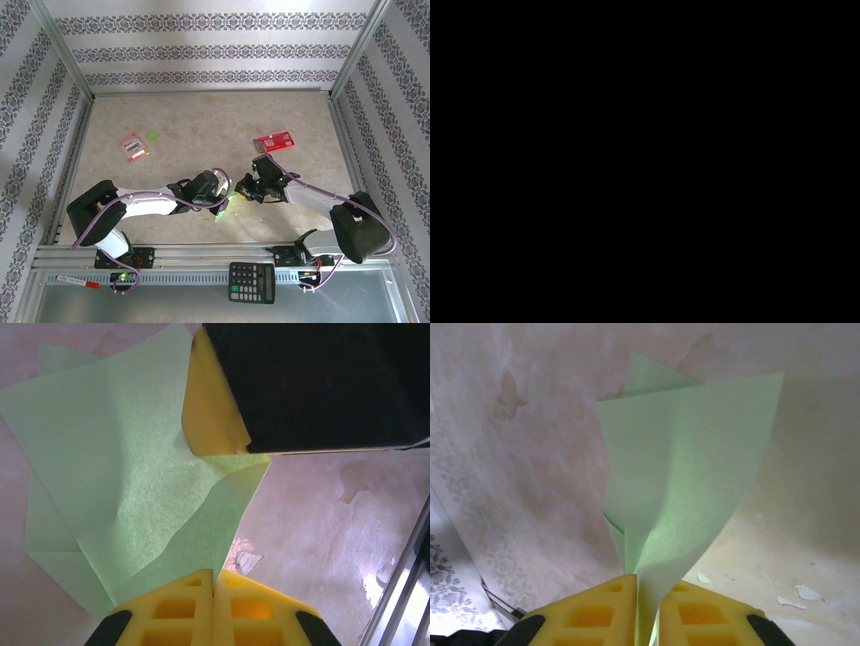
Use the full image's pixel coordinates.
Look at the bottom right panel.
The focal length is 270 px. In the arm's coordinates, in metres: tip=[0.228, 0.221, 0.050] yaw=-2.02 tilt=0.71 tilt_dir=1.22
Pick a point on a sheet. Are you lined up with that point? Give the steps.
Sheet: at (685, 457)
Spot straight below the gripper: (705, 530)
Gap right in the image ~ -0.011 m
Gap up in the image ~ 0.035 m
Image right, in the arm's axes = (cos(yaw), sin(yaw)) = (cos(-2.02), sin(-2.02)) = (-0.434, -0.901)
Image up, in the arm's axes = (-sin(yaw), cos(yaw)) = (0.901, -0.434)
Move = gap right * image right + gap up * image up = -0.011 * (-0.434, -0.901) + 0.035 * (0.901, -0.434) = (0.036, -0.005) m
Goal = tip + move = (0.228, 0.221) + (0.036, -0.005) = (0.264, 0.216) m
Distance to move = sqrt(0.036**2 + (-0.005)**2) = 0.036 m
Lined up (within 0.02 m)? 0.036 >= 0.02, so no
